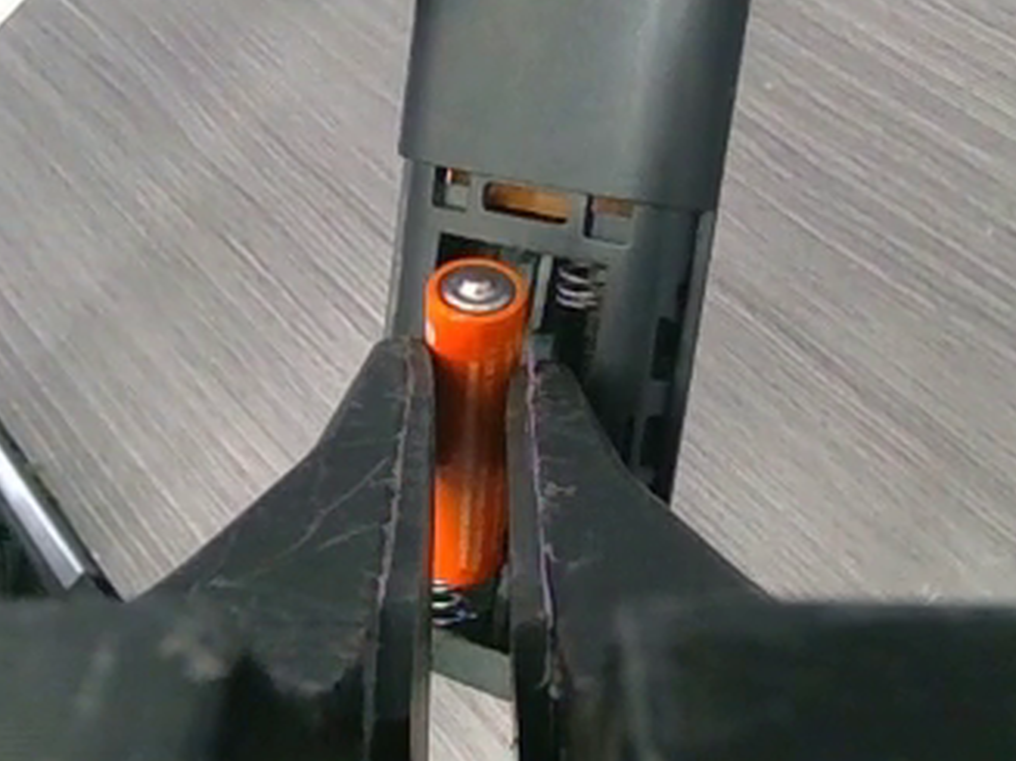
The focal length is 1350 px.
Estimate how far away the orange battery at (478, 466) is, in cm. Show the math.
Physical span: about 3.7 cm
Opposite edges: (478, 259), (478, 585)
Apparent span = 585 - 259 = 326 px
Distance from the camera = focal length * physical span / apparent span = 1350 * 3.7 / 326 = 15.3 cm
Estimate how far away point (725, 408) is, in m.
0.429
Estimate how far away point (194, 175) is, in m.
0.555
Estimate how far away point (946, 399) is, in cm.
40.4
